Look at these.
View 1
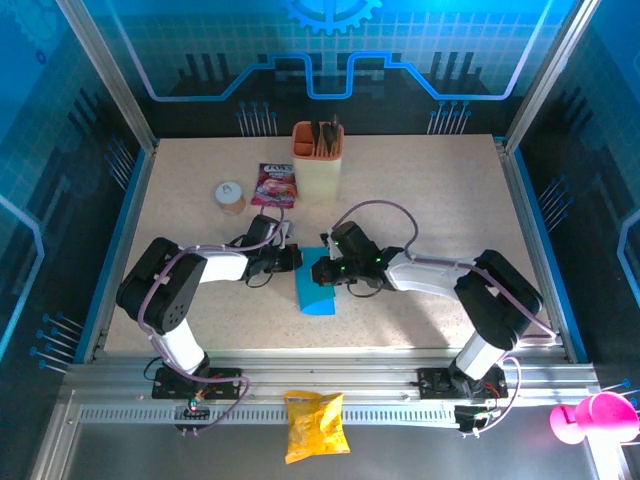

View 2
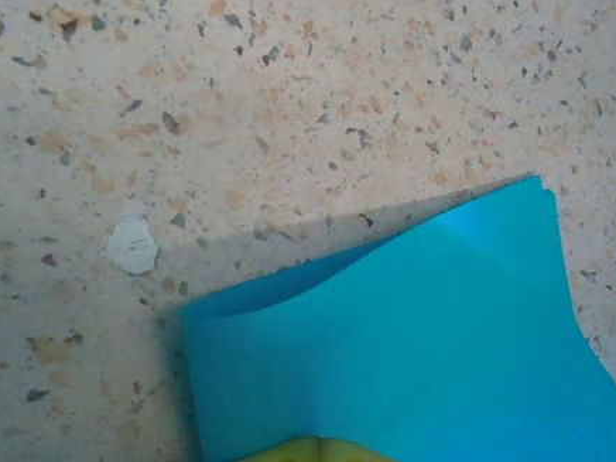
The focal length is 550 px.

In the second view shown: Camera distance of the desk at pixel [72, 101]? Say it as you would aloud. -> Eight centimetres.
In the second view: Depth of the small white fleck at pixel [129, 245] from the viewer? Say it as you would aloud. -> Eight centimetres.
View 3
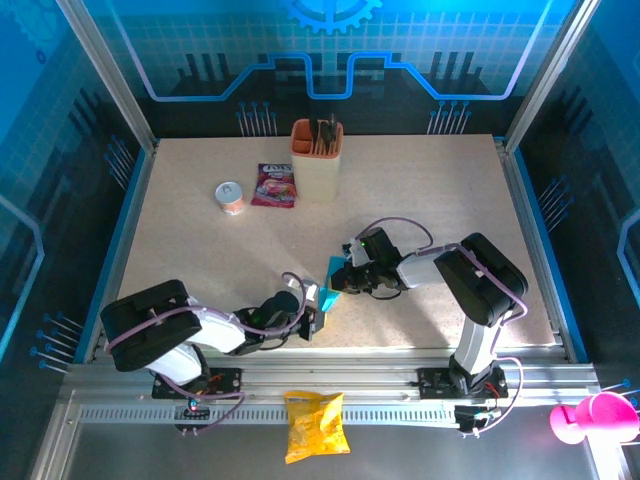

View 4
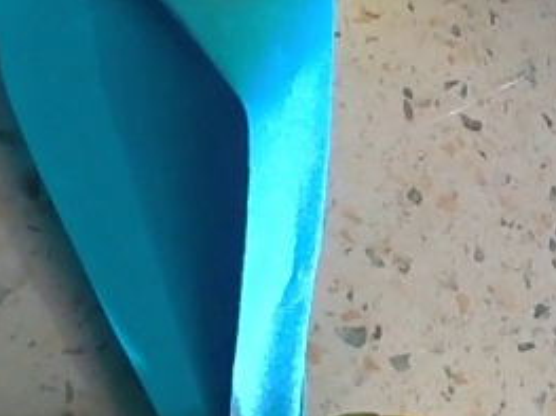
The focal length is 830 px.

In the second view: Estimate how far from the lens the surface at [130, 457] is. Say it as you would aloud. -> Eight centimetres.
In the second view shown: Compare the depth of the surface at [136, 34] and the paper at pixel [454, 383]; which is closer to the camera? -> The surface at [136, 34].
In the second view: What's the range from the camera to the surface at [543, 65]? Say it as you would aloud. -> Thirteen centimetres.
